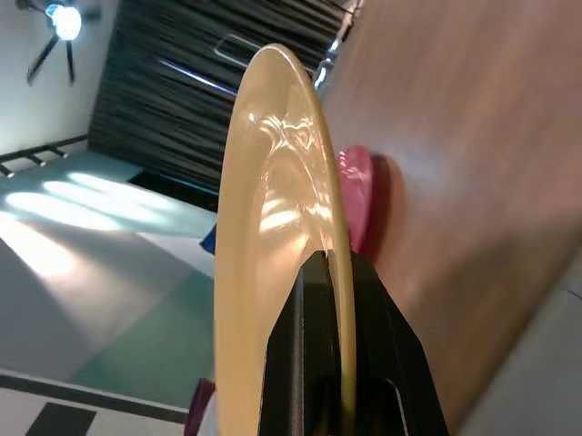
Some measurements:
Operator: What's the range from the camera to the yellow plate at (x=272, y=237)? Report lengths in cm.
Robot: It's roughly 18.2 centimeters from the lens.
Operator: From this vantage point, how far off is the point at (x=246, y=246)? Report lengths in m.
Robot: Around 0.208 meters.
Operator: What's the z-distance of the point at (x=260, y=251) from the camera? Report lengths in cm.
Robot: That's 19.3 centimeters.
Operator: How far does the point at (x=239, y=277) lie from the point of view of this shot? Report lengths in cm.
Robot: That's 20.8 centimeters.
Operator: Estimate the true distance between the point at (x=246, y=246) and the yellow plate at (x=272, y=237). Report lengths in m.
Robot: roughly 0.031 meters
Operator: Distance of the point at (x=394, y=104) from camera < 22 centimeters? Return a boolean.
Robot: false
